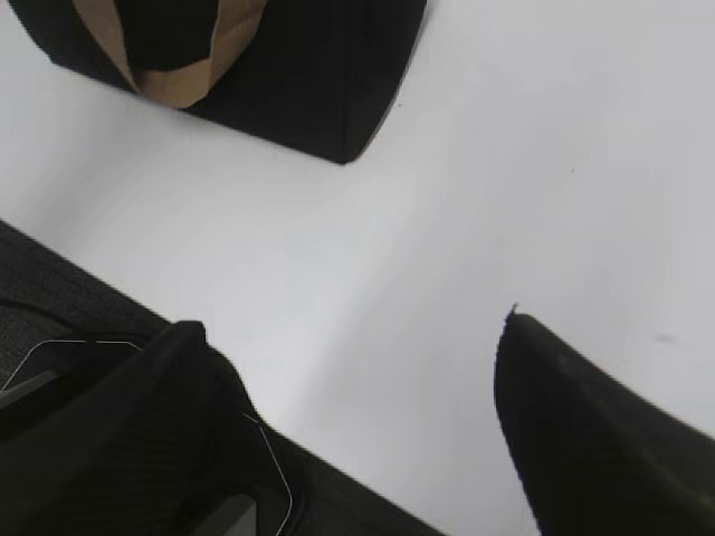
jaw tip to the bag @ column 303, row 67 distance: 23.2 cm
